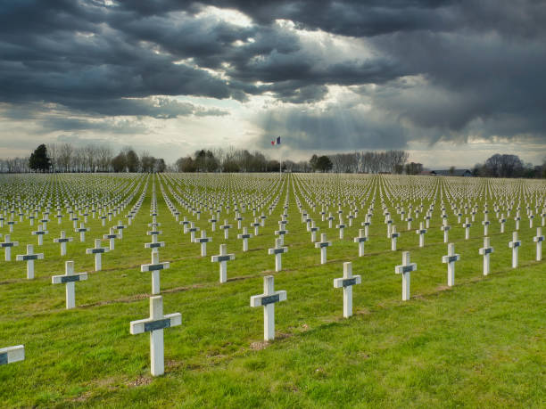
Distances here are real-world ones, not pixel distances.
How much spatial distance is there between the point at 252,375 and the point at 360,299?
3520mm

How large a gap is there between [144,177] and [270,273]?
69.7 m

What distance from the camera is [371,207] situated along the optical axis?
77.8ft

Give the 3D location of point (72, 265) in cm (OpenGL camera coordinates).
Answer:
(-346, -105, -703)

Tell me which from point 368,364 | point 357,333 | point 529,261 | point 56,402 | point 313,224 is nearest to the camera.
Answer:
point 56,402

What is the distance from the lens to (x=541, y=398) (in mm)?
4133

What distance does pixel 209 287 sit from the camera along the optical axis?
8.62 m

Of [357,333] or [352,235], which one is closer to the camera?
[357,333]

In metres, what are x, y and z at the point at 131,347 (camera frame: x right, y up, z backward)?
(-1.88, -1.91, -5.41)

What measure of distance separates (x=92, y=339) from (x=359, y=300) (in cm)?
452

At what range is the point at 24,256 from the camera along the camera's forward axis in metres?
9.13

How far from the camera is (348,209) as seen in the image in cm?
2588

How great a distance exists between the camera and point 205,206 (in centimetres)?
2734

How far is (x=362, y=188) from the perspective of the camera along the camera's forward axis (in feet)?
156

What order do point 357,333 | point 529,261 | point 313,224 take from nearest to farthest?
1. point 357,333
2. point 529,261
3. point 313,224

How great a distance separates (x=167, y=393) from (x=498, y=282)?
7.48 meters

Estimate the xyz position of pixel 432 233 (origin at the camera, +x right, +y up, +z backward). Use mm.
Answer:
(6575, -1179, -16812)

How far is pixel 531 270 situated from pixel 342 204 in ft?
63.4

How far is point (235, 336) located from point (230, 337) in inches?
3.2

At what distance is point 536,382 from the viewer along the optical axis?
445 cm

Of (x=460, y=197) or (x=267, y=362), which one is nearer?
(x=267, y=362)

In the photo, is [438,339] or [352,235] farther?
[352,235]

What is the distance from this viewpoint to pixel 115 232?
56.1ft
